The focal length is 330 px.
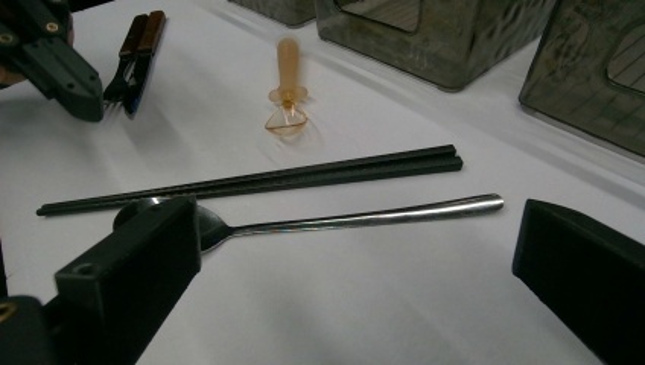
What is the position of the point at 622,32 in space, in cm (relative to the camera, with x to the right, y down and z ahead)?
(13.5, -6.7, 14.8)

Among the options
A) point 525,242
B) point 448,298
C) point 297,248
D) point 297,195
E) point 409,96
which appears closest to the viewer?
point 525,242

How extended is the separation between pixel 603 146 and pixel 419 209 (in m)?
0.108

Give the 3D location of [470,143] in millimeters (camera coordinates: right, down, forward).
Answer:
(85, -22, 189)

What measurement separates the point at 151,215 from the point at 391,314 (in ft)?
0.326

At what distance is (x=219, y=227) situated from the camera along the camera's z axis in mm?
168

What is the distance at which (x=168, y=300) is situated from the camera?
0.070 meters

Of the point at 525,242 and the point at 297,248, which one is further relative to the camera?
the point at 297,248

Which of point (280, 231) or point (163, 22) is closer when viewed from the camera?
point (280, 231)

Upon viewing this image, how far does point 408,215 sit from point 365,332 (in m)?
0.059

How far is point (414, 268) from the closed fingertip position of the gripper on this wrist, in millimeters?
54

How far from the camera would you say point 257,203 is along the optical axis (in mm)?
180

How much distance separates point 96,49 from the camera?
0.356 meters

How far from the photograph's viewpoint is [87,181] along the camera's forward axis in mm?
211

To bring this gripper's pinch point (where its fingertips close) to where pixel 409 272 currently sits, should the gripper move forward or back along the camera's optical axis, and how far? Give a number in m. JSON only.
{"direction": "forward", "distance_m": 0.030}

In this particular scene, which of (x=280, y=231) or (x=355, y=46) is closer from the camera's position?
(x=280, y=231)

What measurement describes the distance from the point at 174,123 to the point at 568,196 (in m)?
0.246

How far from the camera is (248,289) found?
147 mm

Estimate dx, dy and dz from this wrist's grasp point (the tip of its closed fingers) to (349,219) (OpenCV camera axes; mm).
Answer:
(4, 12, 52)

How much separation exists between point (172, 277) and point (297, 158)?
5.27 inches

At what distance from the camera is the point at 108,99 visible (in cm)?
26.9

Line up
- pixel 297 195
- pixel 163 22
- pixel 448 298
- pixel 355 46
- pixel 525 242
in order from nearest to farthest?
pixel 525 242 < pixel 448 298 < pixel 297 195 < pixel 355 46 < pixel 163 22

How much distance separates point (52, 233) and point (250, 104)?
14.5 cm

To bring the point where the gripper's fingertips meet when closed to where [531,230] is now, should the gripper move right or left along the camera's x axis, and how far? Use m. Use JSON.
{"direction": "right", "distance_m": 0.045}

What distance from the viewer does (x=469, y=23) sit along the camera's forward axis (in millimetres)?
191

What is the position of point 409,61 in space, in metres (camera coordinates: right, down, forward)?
(0.062, -0.086, 0.235)

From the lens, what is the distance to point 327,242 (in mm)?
158
